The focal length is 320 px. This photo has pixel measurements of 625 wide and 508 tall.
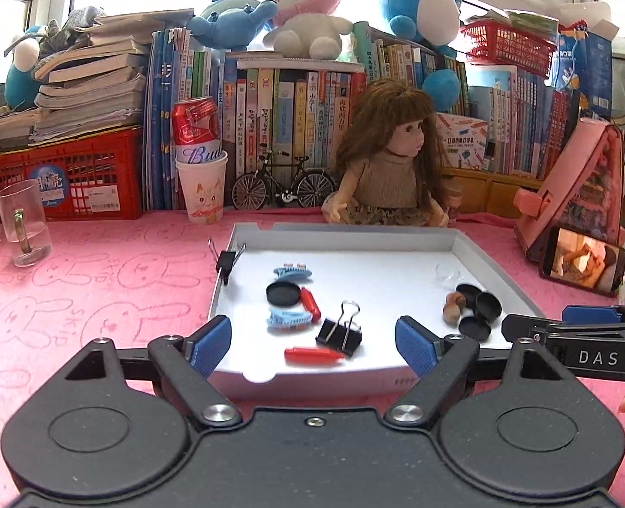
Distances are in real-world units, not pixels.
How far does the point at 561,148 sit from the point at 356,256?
1.976 ft

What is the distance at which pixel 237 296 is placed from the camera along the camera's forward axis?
0.304 metres

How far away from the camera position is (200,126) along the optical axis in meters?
0.381

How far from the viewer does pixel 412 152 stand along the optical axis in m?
0.420

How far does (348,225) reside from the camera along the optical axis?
400 mm

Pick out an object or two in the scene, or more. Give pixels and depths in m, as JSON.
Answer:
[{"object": "shallow white box lid", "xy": [388, 283], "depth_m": 0.348}, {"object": "black binder clip", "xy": [339, 331], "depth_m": 0.254}, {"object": "black round lid", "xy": [284, 294], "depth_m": 0.304}]

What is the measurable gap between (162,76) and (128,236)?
9.69 inches

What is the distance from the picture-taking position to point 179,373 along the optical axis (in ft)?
0.246

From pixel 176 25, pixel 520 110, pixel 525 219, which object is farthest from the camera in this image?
pixel 520 110

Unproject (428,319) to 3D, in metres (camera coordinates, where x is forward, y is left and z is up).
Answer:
(0.296, -0.114, -0.065)

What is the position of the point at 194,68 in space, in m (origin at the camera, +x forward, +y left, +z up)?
(0.414, 0.186, 0.288)

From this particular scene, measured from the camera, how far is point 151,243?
0.394 meters

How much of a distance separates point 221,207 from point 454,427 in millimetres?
456

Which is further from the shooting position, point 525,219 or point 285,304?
point 525,219

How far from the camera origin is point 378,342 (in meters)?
0.266

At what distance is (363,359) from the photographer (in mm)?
247

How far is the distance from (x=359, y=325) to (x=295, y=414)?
228 mm

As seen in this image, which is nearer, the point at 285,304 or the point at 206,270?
the point at 285,304
